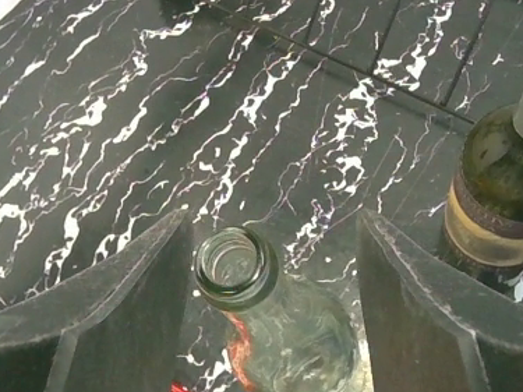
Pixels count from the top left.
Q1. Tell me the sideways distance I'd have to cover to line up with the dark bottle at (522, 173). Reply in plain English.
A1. 136 mm right to line up with the dark bottle at (522, 173).

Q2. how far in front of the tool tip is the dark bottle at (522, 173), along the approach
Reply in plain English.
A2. 104 mm more.

